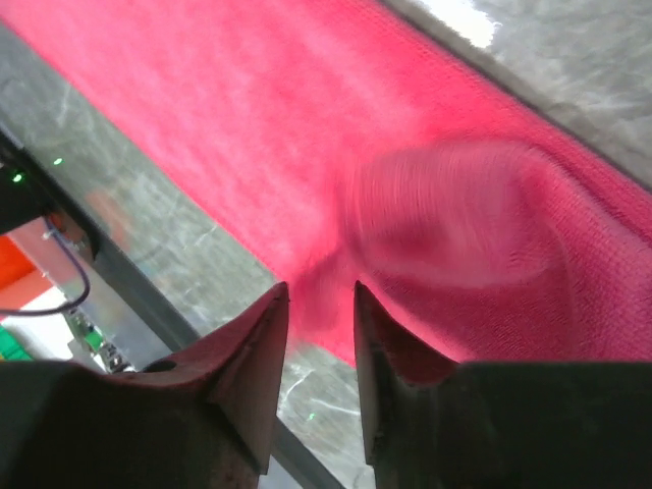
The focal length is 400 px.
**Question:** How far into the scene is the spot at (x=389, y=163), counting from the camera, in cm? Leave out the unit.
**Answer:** 13.4

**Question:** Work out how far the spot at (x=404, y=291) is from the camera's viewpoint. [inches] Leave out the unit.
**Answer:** 6.2

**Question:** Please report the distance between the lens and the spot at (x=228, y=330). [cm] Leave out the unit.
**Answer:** 9.8

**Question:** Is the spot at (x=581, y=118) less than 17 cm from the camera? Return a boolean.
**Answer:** True

